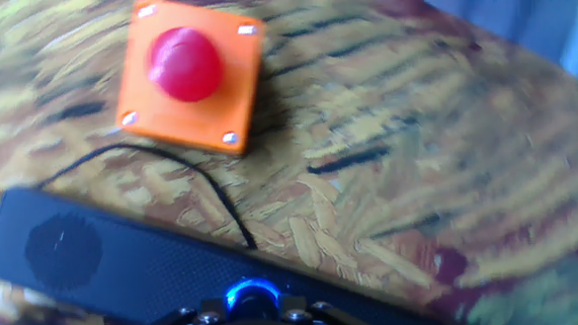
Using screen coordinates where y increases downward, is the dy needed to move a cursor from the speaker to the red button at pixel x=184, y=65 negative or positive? negative
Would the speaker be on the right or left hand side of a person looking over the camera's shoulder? left
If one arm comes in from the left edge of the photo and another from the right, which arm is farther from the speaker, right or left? right
